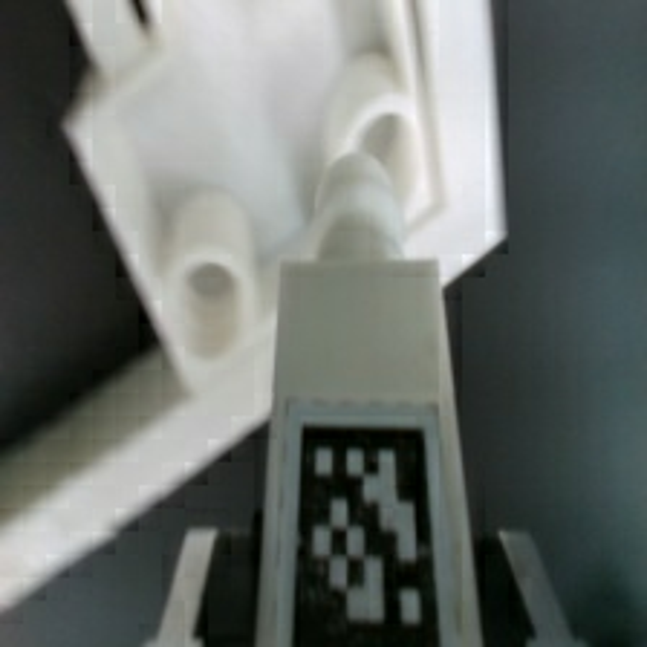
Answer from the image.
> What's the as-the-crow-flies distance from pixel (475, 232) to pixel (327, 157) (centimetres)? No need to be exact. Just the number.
6
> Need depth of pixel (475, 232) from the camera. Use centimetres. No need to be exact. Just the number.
18
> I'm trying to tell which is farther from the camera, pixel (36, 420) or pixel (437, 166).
pixel (36, 420)
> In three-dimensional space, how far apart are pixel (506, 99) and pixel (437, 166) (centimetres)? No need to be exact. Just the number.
5
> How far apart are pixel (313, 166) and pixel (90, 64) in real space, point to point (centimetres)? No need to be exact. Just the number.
8
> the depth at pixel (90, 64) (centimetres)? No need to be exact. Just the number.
16
